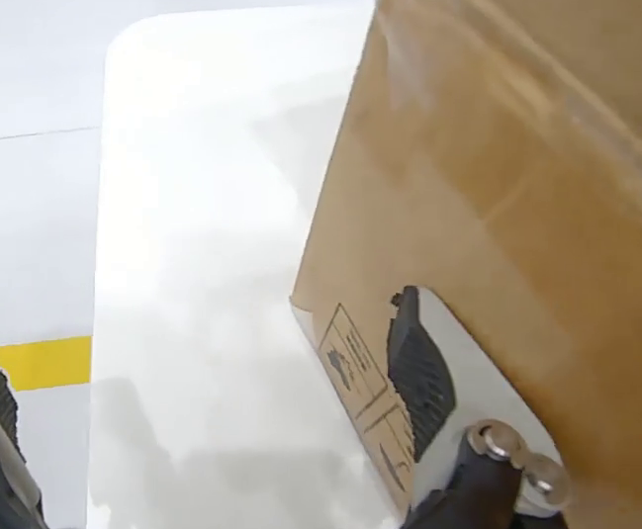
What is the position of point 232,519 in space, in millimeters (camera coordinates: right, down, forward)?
(-33, 100, 181)

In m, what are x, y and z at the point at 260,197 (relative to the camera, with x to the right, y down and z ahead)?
(-0.033, -0.038, 0.266)

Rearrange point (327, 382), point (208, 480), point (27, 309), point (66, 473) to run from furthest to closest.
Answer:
point (27, 309), point (66, 473), point (327, 382), point (208, 480)

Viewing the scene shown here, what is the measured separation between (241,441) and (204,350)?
43 mm

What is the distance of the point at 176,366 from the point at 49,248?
3.003ft

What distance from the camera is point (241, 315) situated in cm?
22.6

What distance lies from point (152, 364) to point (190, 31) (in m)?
0.26

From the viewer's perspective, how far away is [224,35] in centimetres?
34.0

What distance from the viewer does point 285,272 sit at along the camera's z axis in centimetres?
24.5

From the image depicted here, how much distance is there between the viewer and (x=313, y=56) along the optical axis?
1.118 ft

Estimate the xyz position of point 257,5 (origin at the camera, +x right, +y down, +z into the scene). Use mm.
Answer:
(-194, -831, 1498)

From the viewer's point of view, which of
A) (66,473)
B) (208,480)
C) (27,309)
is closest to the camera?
(208,480)

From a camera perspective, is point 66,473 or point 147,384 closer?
point 147,384

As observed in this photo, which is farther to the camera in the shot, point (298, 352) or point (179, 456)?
point (298, 352)

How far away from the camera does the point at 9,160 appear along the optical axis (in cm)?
104.7

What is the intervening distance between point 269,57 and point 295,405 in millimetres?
242

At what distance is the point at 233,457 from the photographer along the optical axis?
0.632 feet

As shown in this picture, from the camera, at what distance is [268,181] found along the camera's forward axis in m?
0.27

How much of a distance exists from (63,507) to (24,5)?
153.8cm

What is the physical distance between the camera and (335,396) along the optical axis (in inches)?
8.57

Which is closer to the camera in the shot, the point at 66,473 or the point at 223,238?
the point at 223,238

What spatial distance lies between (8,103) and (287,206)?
4.192ft

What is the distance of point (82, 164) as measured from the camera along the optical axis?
1074mm
